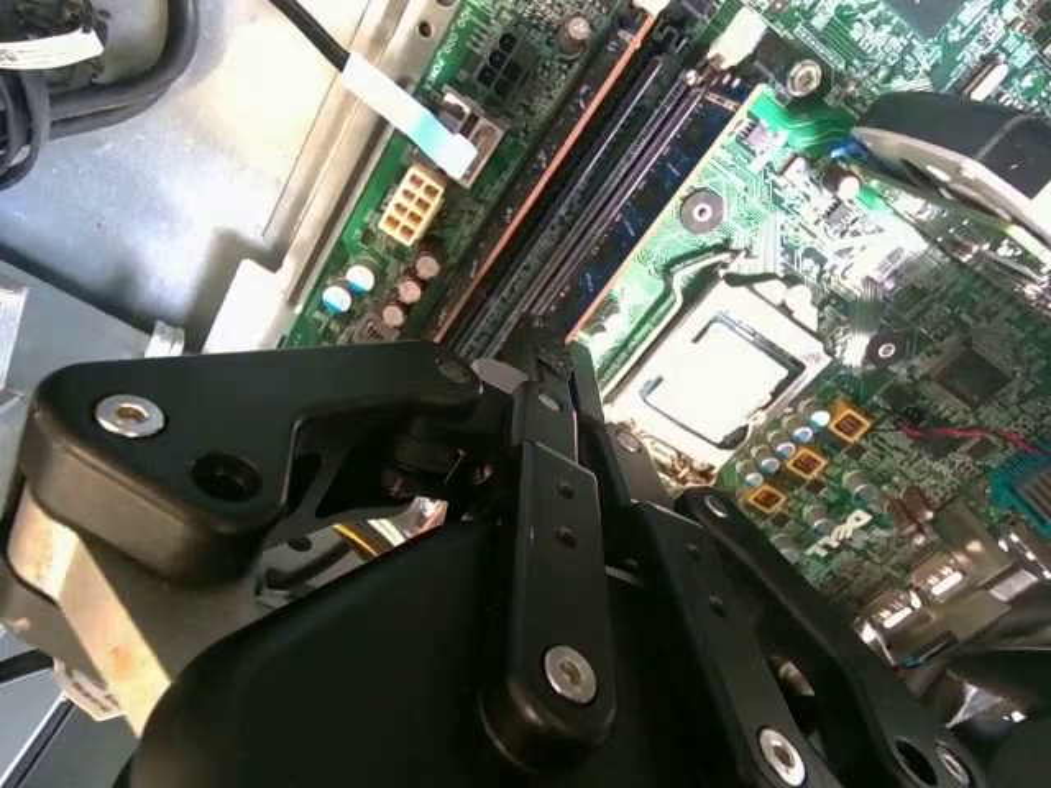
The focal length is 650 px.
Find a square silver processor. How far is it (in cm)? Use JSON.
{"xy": [734, 360], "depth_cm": 19.6}
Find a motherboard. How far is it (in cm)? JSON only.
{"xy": [779, 204], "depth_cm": 17.7}
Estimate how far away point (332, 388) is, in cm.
9.1
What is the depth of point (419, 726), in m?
0.06
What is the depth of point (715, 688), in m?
0.07
